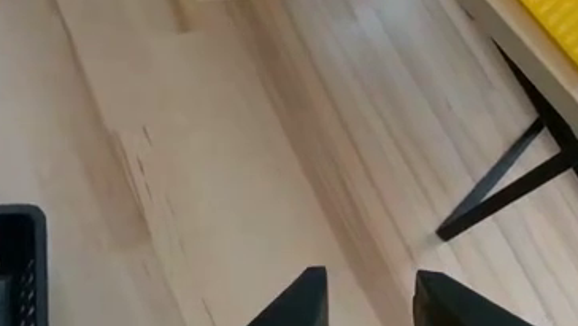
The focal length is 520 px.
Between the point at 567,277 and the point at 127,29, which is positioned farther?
the point at 567,277

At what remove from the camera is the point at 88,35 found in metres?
0.346

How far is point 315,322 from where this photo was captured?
7.8 centimetres

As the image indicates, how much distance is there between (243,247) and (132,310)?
0.073 metres

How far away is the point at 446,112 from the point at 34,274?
341 mm

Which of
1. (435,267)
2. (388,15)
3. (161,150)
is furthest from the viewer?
(388,15)

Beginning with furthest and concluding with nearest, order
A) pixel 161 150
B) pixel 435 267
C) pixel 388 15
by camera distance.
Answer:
pixel 388 15
pixel 435 267
pixel 161 150

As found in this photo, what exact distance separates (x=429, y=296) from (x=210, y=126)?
0.889 feet

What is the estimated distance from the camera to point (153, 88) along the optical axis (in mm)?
345

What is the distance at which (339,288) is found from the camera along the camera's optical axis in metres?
0.323

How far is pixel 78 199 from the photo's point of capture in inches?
11.51

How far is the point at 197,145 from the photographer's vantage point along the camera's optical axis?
13.24 inches

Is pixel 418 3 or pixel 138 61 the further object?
pixel 418 3

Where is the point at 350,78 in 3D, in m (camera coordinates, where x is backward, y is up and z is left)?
(-0.417, 0.067, -0.049)

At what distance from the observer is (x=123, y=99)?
333mm

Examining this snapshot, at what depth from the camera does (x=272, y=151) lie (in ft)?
1.164

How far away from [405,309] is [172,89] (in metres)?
0.211

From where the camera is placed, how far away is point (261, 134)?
1.175 ft

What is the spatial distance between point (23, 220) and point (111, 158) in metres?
0.088

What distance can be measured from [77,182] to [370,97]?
0.743ft

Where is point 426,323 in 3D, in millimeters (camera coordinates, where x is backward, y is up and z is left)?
(-93, -30, -26)

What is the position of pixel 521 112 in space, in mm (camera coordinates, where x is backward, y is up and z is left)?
(-484, 49, -224)
